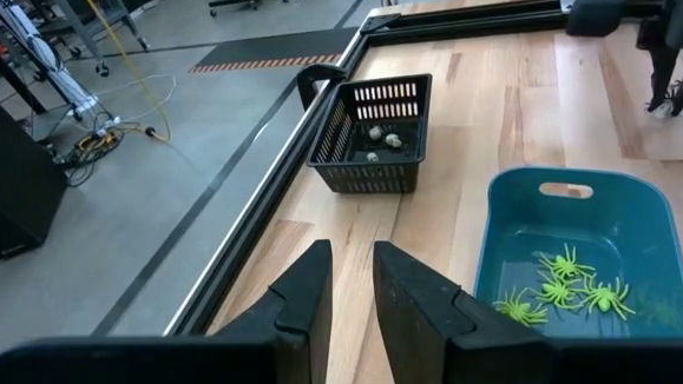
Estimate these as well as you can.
- For the TCP to reach the lime green spider seen at (565,269), what translation is needed in the TCP frame (millimetres)? Answer in a sentence.
- For the jaws to reach the lime green spider seen at (565,269), they need to travel 168 mm right, 91 mm down and 142 mm forward.
- Relative to the gripper, is the teal bin seen at (610,224) on the left? True or false?
- False.
- Work out how far the gripper fingertips are from the black slotted bin seen at (387,103). [millimetres] Answer in a sentence.
- From the fingertips, the distance to the black slotted bin seen at (387,103) comes to 379 mm.
